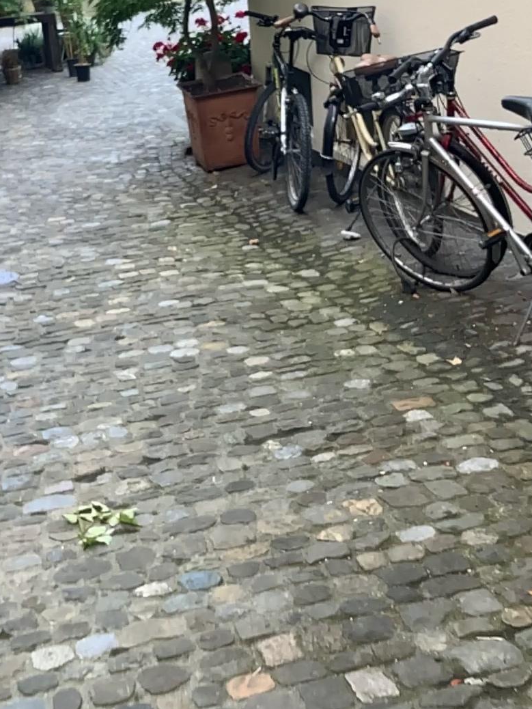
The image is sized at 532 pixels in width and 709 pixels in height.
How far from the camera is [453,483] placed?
315 centimetres

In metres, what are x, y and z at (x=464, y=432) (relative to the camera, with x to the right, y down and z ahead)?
(0.60, 0.23, 3.45)

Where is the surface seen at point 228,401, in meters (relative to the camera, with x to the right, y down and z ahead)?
(-0.13, 0.16, 3.81)

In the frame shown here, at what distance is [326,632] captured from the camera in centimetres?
254

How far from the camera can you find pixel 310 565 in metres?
2.80

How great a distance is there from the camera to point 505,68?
480 cm

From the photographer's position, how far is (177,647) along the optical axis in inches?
98.9

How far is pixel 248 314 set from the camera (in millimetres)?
4622

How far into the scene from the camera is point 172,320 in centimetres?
463

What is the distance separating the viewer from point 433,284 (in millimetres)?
4654

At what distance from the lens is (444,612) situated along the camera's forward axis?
2588 mm

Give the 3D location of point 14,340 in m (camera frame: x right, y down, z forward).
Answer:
(-1.05, -0.06, 4.52)
